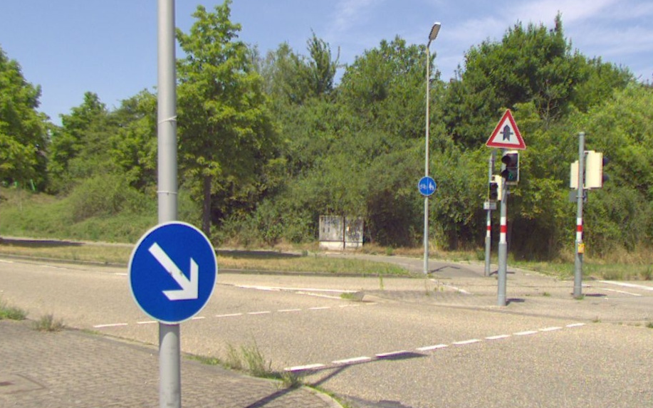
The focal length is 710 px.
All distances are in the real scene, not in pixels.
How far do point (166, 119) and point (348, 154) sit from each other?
42.0ft

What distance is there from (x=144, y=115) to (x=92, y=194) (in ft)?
44.2

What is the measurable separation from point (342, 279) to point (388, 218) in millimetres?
10887

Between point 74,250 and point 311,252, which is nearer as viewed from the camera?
point 74,250

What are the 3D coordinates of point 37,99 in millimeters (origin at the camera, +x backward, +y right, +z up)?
(-58750, -24245, 8458)

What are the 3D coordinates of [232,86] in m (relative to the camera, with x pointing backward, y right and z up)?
(-25.35, -3.38, 4.04)

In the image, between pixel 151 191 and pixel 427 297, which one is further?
pixel 151 191

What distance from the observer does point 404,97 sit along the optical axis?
124 feet

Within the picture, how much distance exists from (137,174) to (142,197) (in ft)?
6.65

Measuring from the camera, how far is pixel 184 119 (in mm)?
24649

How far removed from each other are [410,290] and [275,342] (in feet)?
28.7

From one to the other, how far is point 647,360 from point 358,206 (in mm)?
23227

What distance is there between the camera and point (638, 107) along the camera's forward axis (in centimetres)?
3614

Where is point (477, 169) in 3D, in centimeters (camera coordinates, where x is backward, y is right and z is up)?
(-3002, 631, 140)

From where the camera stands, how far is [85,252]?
2730 cm

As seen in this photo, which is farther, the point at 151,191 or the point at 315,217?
the point at 151,191

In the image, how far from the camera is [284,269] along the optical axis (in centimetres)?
2293

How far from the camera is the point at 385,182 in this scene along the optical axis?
29872 millimetres

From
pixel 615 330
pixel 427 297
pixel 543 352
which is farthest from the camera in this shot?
pixel 427 297

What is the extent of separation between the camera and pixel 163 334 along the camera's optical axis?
9.78 meters

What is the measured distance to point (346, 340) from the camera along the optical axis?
9.47 metres

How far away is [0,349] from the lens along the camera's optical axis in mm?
8263

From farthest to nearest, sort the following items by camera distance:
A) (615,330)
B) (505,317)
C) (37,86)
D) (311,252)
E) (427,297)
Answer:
(37,86) > (311,252) > (427,297) > (505,317) > (615,330)
